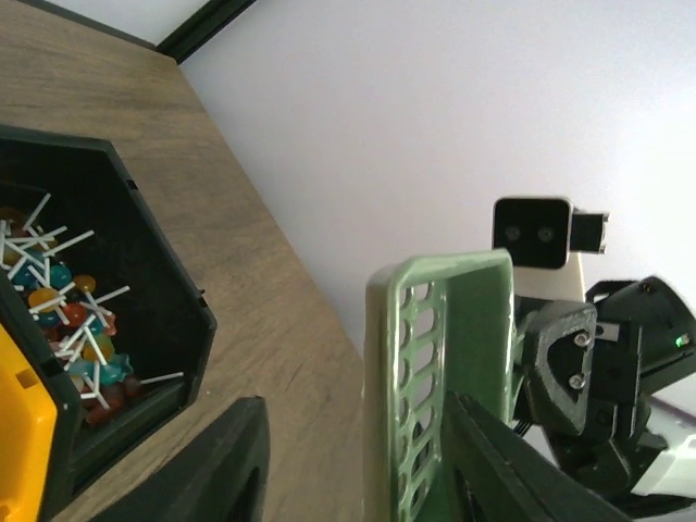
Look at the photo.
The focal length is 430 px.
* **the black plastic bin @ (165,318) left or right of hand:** left
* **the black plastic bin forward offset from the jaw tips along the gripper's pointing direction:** 17.0 cm
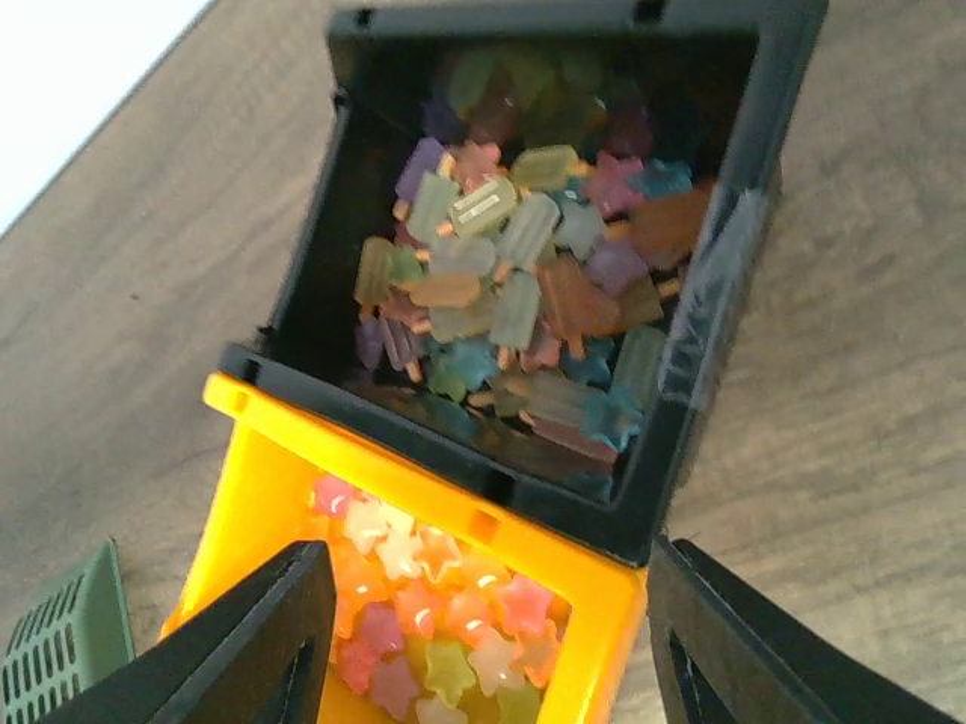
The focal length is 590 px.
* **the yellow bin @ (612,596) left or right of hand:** right
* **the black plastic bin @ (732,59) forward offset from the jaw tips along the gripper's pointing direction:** 7.5 cm
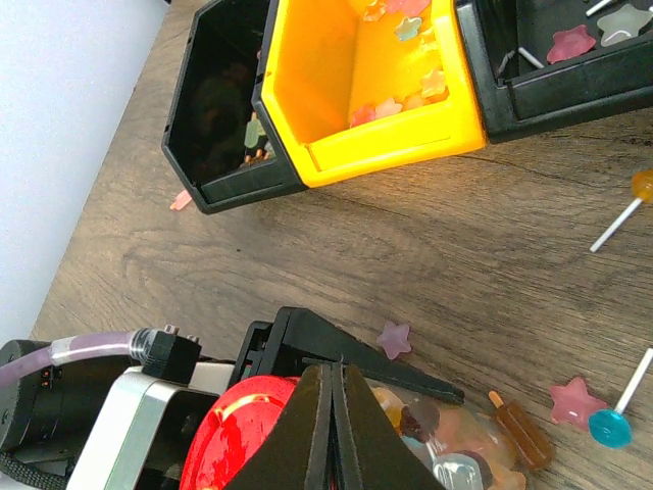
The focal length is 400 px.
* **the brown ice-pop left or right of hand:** right
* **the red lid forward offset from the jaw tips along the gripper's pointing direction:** 0.9 cm
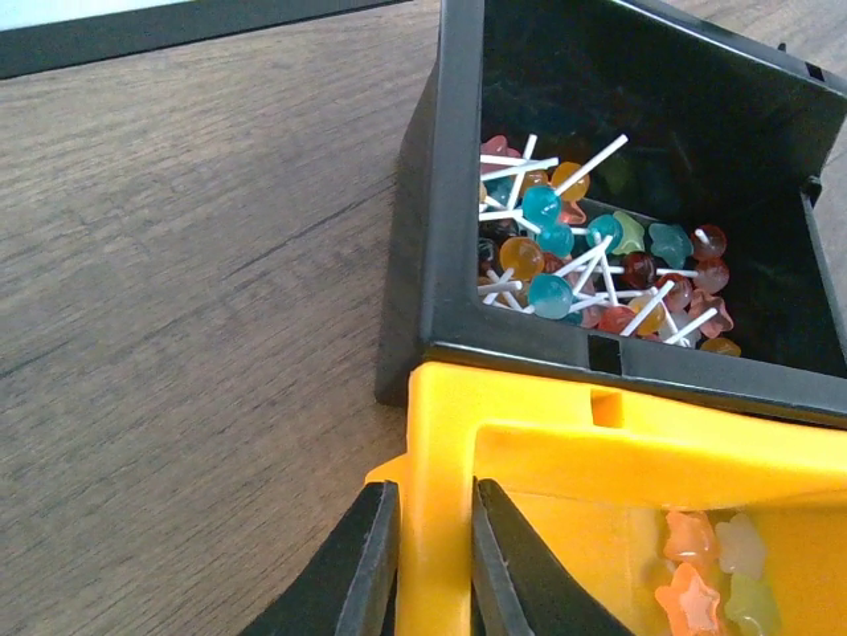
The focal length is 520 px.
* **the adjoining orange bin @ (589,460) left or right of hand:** right
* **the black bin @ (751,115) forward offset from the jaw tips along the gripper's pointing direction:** 11.2 cm
